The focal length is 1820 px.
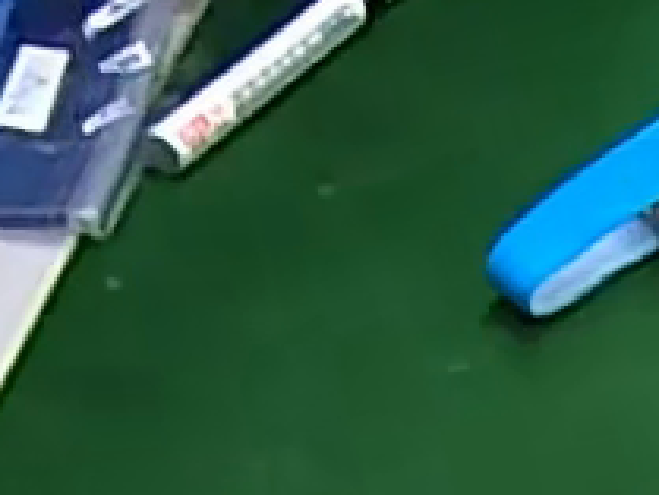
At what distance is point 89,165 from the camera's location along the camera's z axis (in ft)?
1.78

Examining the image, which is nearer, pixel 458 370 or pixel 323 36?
pixel 458 370

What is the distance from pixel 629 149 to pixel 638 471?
9.4 centimetres

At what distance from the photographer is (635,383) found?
468mm

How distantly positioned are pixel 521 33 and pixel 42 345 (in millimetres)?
224

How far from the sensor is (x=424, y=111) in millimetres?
579

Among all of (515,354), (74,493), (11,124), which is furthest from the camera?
(11,124)

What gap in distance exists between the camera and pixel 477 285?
1.654ft

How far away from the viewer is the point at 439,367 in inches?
19.00

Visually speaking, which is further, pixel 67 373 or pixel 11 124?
pixel 11 124

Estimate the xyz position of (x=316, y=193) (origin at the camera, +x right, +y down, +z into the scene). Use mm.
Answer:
(-4, -16, 544)

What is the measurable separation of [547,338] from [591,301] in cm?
1.8

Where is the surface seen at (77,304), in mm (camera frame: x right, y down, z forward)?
(-69, 16, 504)

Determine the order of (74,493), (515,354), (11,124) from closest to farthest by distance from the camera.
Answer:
(74,493), (515,354), (11,124)

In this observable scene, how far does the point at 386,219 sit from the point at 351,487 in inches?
4.53

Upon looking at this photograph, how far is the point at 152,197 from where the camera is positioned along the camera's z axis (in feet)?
1.76

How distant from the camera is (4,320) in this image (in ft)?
1.74

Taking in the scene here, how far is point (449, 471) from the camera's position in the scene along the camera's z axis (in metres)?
0.45

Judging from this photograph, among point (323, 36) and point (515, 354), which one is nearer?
point (515, 354)

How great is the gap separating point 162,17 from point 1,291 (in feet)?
0.40

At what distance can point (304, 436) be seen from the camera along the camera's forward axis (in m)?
0.46

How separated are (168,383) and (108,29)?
16.1cm

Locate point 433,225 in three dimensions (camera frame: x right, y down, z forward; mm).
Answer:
(31, -7, 534)
